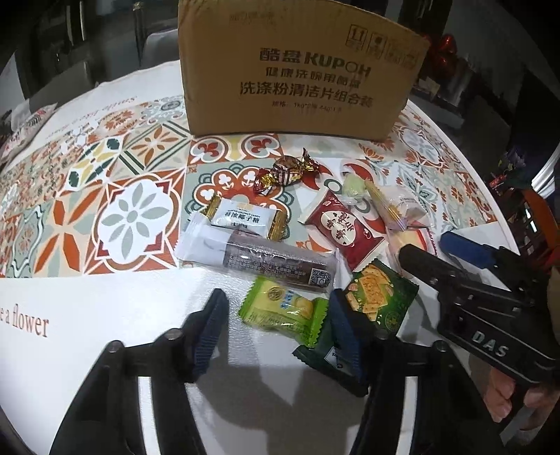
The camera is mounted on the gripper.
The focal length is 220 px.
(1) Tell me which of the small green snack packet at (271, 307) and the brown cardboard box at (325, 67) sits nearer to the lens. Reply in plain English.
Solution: Of the small green snack packet at (271, 307) and the brown cardboard box at (325, 67), the shallower in depth is the small green snack packet.
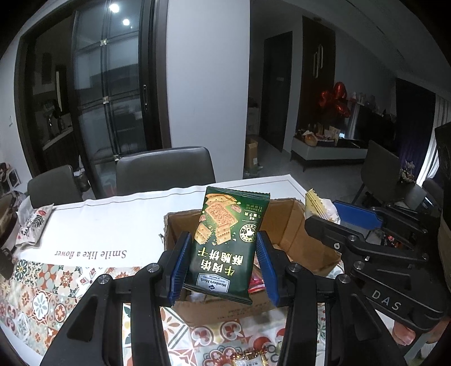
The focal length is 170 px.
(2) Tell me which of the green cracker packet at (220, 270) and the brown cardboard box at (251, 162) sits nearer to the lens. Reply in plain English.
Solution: Of the green cracker packet at (220, 270) and the brown cardboard box at (251, 162), the shallower in depth is the green cracker packet.
